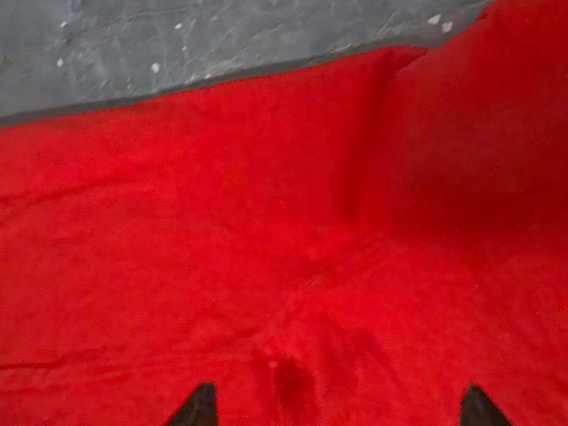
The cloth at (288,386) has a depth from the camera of 203 millimetres.
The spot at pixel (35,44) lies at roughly 281 millimetres from the camera.
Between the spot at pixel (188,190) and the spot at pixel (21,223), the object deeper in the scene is the spot at pixel (21,223).
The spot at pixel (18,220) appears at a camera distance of 270 millimetres.
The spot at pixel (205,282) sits 221 millimetres from the camera.
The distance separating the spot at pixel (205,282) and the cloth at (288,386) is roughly 64 millimetres.
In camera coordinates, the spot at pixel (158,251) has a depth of 233 millimetres.
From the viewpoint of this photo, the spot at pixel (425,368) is 178 millimetres away.
